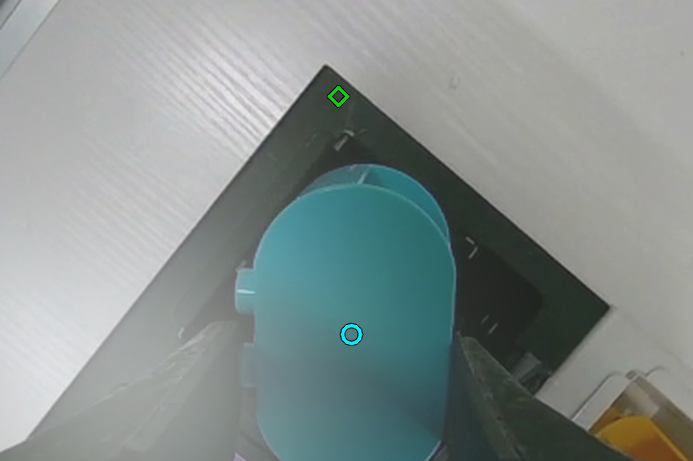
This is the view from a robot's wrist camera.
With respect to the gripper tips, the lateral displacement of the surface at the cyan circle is 0.2 cm to the right.
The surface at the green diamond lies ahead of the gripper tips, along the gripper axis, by 7.6 cm.
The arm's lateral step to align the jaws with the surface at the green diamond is 0.4 cm to the left.
